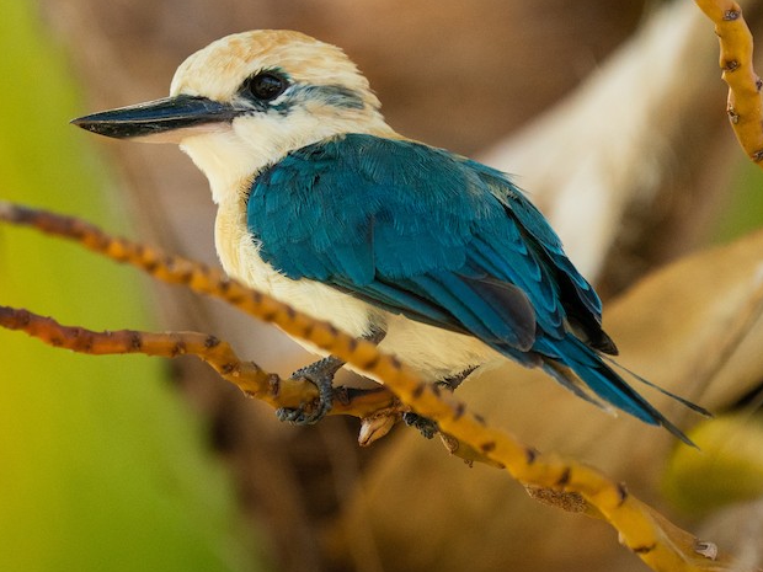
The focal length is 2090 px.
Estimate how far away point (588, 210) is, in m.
0.701
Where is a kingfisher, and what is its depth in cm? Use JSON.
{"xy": [375, 224], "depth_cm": 54.9}
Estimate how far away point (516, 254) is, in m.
0.520
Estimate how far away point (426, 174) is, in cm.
54.7
